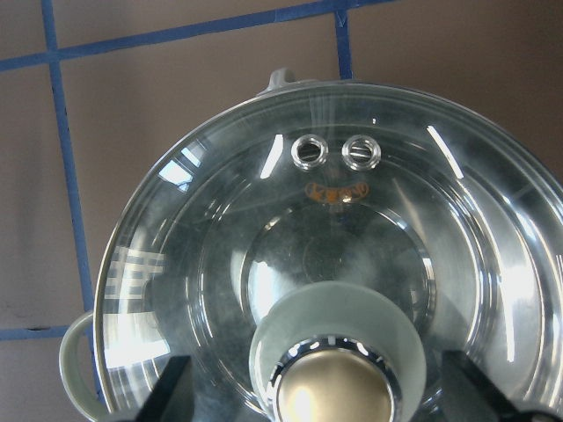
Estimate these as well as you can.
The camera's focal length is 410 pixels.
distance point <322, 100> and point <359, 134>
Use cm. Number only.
2.8
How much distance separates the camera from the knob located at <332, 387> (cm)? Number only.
13.2
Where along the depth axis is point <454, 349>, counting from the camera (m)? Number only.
0.246
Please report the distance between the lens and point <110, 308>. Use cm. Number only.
20.1
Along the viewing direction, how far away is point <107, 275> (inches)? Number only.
7.8
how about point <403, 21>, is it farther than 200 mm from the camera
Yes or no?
yes
